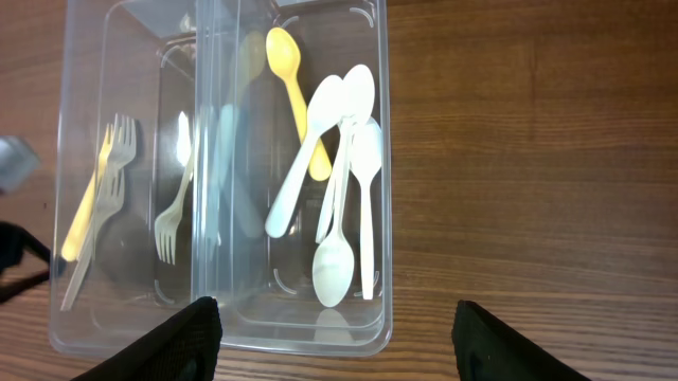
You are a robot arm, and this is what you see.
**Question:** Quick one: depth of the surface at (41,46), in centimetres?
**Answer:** 43 cm

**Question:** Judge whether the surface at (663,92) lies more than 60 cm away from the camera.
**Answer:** no

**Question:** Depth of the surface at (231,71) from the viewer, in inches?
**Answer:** 12 in

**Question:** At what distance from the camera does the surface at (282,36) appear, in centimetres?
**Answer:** 34 cm

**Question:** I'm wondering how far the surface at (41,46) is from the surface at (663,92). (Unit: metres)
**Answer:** 0.66 m

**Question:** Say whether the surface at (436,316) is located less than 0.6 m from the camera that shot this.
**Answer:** yes

